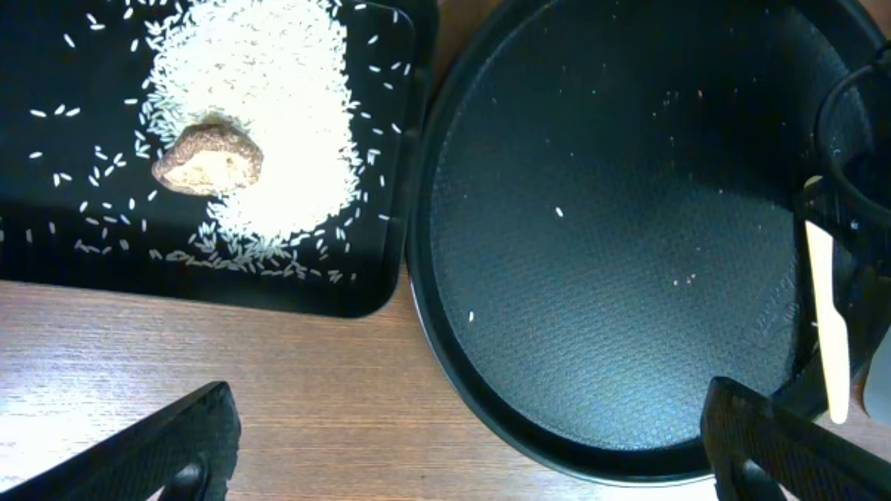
- What's the sideways correction so the jaws line up with the black tray at 86,77? I need it in inches.
- Something like 8.3 inches left.
- Please report the distance between the lens and the black tray at 86,77. I need it in inches.
- I'd estimate 10.1 inches.
